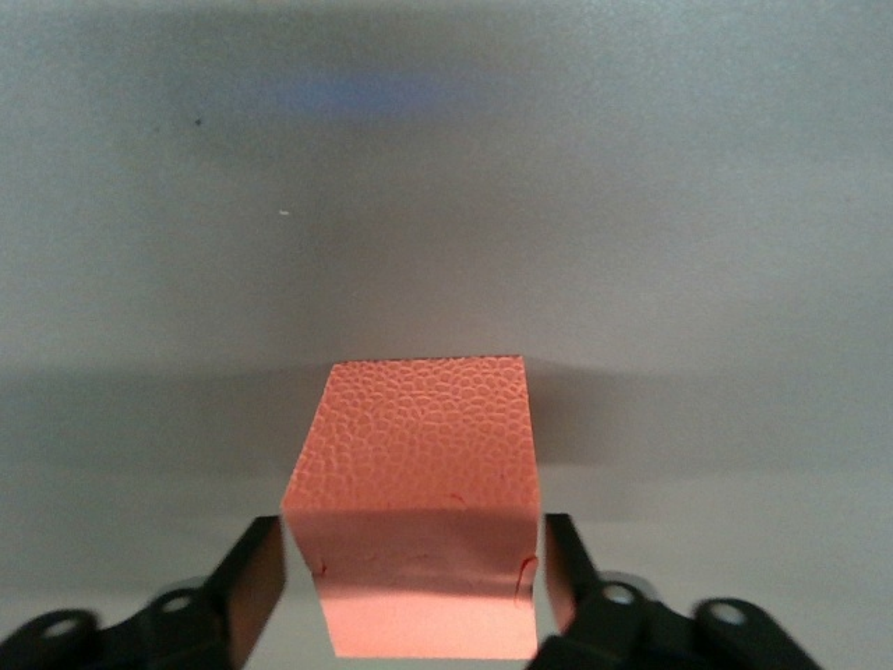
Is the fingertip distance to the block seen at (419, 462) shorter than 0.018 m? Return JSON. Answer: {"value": false}
